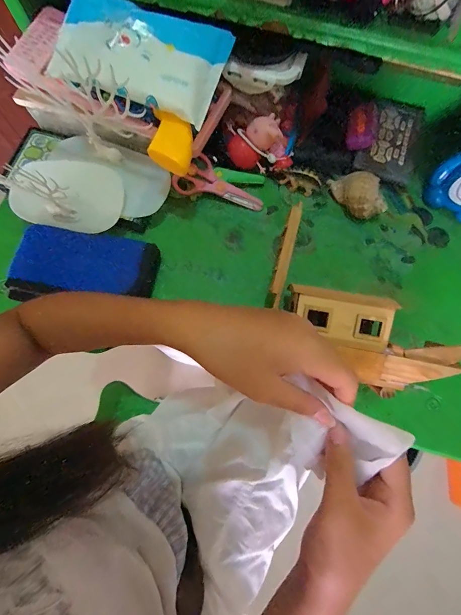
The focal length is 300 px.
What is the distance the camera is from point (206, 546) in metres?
0.39

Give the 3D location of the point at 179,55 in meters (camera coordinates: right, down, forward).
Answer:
(-0.051, -0.252, 0.304)

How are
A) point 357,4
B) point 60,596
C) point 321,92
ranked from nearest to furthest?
1. point 60,596
2. point 357,4
3. point 321,92

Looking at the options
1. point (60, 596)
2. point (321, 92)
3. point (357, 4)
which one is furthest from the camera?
point (321, 92)

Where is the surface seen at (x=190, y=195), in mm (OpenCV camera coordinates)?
(-53, -151, 410)

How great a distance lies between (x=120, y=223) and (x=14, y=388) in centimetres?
66.3

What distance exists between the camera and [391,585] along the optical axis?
1.32 m

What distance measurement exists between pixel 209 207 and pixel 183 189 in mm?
41

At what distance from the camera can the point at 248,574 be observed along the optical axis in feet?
1.33

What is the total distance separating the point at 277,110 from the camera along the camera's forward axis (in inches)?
15.43

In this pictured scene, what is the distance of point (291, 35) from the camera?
0.32 m

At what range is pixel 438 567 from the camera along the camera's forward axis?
3.688 feet

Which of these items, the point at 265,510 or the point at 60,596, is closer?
the point at 60,596

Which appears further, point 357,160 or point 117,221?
point 357,160

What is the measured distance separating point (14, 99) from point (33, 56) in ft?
0.21

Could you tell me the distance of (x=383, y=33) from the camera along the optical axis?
31.1 centimetres

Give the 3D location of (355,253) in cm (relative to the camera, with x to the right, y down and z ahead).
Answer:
(16.8, -7.2, 40.8)

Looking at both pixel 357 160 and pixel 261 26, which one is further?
pixel 357 160

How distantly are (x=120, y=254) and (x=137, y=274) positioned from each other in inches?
1.26

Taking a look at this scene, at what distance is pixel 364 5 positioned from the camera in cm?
29.7

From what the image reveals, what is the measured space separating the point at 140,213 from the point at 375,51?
1.022ft

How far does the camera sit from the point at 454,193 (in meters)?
0.40

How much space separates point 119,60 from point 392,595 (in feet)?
6.36
